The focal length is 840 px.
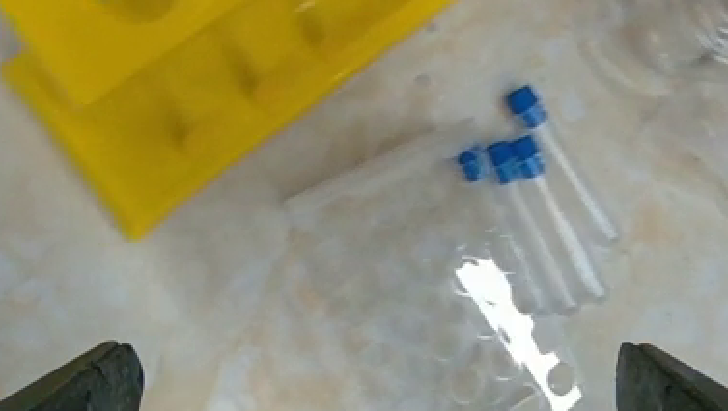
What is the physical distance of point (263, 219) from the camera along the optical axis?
33.5cm

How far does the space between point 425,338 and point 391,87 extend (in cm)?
10.7

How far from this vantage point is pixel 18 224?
0.997 feet

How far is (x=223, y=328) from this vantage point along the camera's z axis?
1.070 ft

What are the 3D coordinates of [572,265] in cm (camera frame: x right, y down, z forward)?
(9.5, 2.8, 37.9)

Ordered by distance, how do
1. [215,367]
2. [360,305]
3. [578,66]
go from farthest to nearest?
1. [578,66]
2. [360,305]
3. [215,367]

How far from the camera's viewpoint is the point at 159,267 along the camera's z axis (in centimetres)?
32.0

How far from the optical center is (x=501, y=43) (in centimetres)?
37.6

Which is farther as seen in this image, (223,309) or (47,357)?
(223,309)

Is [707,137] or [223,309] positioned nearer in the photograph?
[223,309]

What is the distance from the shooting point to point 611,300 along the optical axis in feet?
1.267

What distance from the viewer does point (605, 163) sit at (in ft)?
1.280

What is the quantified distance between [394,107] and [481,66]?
4.6 centimetres

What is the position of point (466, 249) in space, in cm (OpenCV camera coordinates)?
(4.4, 2.0, 36.1)

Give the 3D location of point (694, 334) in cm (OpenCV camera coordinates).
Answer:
(16.1, 6.3, 40.1)

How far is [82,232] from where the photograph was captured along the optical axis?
31.1 cm

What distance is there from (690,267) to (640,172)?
0.054 meters

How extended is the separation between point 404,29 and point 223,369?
15.5 cm

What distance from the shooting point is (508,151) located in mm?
362

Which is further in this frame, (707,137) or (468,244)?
(707,137)

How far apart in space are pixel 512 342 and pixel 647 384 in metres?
0.239

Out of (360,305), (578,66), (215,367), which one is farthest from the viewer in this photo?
(578,66)

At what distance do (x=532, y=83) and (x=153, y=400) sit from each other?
0.697ft
